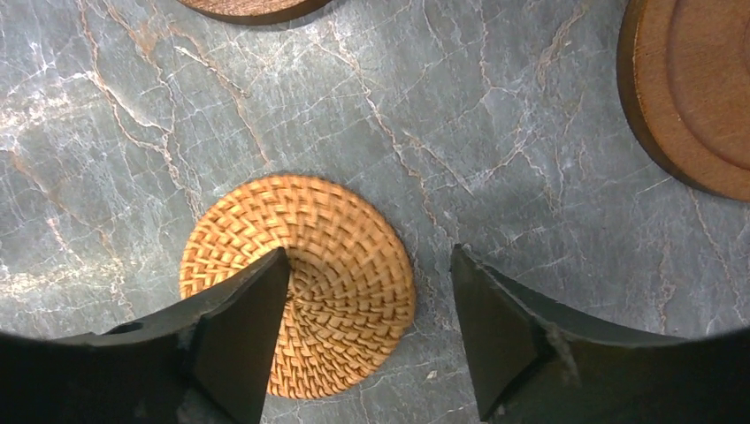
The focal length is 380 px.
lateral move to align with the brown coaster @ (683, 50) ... 10 cm to the right
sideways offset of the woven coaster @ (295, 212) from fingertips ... 3 cm to the left
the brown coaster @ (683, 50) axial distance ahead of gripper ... 4 cm
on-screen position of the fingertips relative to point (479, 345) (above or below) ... above
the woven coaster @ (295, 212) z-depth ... 15 cm
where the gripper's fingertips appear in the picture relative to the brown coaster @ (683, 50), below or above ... below
